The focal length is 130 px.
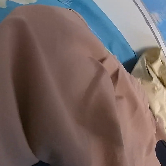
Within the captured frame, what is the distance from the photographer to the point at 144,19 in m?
0.31

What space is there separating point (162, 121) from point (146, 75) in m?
0.16

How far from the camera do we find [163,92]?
12.66 inches

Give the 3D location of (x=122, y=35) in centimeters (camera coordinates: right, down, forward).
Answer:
(11.5, -15.4, 36.3)

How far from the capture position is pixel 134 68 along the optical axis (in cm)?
35.9

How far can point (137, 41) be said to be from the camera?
0.37 meters

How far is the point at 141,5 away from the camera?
0.28m

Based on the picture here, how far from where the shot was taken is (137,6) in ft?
0.94

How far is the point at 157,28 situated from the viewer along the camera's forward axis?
1.035ft

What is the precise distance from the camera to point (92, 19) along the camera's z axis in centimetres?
32.4

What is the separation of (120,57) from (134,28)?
0.10 metres

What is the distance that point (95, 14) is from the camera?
31.7cm

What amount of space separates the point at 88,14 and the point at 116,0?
0.09m

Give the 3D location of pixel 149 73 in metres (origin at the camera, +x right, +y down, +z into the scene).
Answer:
(0.189, -0.034, 0.326)

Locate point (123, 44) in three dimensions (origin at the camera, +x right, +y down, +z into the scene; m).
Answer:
(0.122, -0.125, 0.368)

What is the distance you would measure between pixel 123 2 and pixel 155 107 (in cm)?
31.7
